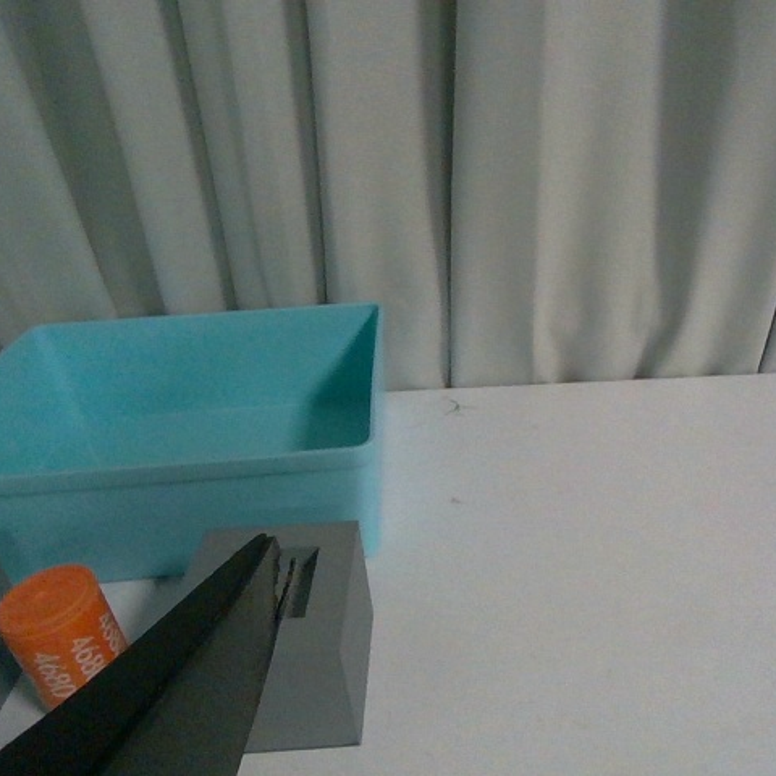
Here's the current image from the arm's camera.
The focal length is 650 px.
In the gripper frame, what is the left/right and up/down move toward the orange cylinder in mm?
208 mm left, 185 mm down
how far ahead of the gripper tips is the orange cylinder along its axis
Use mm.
around 139 mm
